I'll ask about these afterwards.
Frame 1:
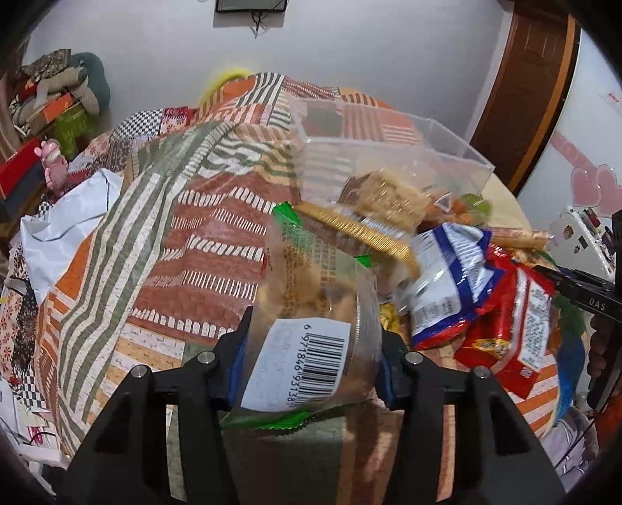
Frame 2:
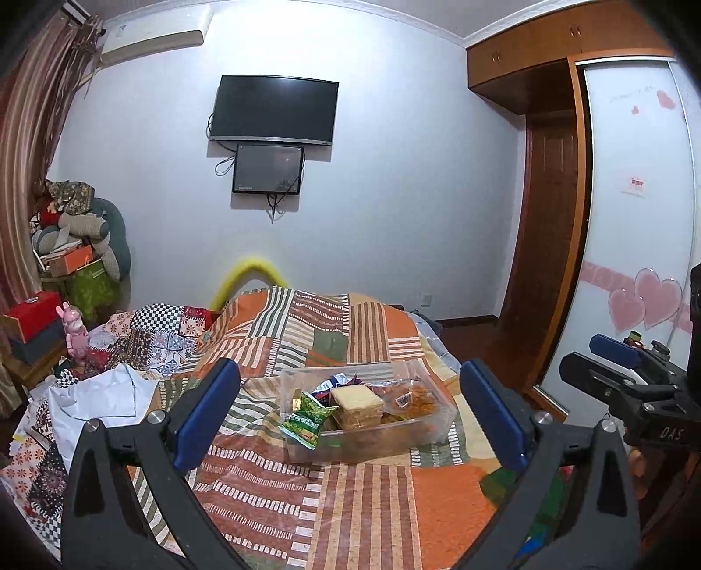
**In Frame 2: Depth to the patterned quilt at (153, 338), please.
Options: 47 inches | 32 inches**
32 inches

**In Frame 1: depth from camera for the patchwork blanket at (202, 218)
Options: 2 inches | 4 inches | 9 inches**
9 inches

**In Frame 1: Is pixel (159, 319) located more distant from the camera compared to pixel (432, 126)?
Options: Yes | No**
No

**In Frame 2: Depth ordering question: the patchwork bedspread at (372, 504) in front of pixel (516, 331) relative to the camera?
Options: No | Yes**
Yes

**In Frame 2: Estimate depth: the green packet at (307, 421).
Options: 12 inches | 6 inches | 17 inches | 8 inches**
12 inches

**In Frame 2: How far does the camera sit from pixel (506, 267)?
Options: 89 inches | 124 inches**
89 inches

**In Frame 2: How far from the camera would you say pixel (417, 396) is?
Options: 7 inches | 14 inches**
14 inches

